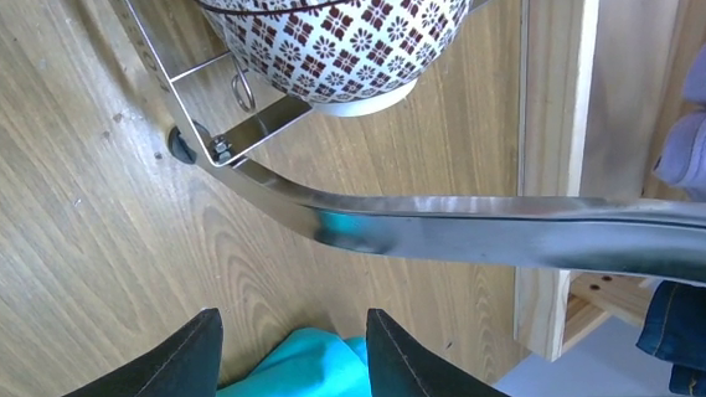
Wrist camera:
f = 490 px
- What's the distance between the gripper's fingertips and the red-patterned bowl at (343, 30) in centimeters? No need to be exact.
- about 9 centimetres
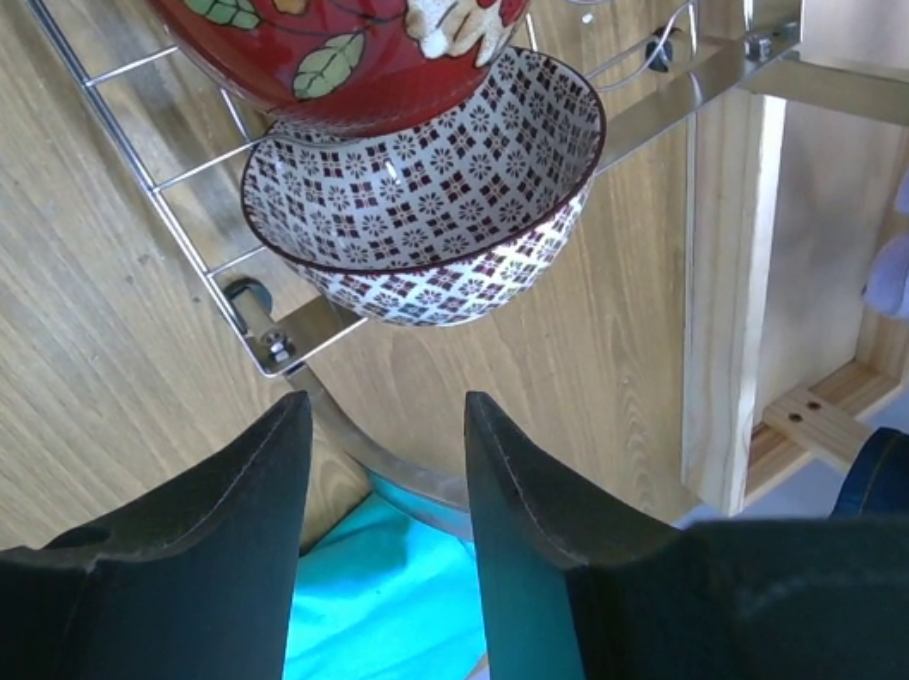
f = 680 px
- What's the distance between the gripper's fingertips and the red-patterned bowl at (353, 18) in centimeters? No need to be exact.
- about 8 centimetres
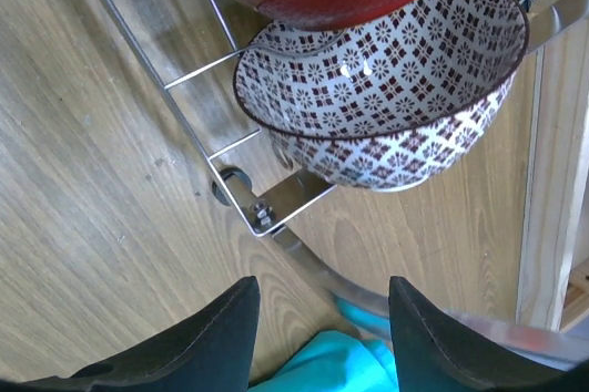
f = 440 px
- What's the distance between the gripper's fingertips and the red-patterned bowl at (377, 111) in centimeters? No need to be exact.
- about 10 centimetres
